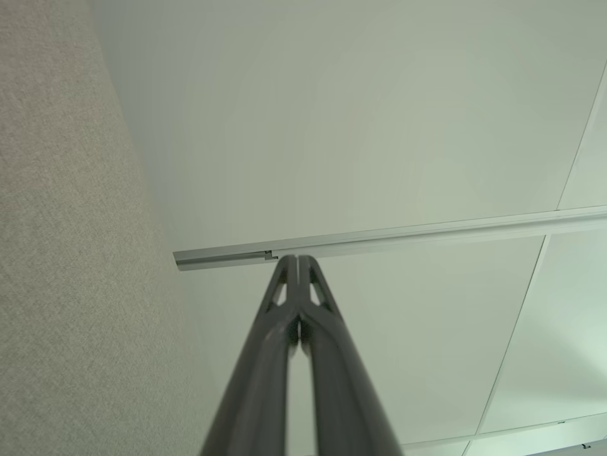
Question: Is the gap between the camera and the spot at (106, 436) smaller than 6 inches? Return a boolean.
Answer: False

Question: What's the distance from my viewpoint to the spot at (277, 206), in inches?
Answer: 28.5

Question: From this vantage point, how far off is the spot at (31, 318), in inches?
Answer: 7.0

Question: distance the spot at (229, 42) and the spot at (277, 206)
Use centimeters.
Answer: 34.1

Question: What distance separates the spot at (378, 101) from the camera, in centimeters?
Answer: 62.0

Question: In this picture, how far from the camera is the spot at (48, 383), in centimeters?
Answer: 18.6

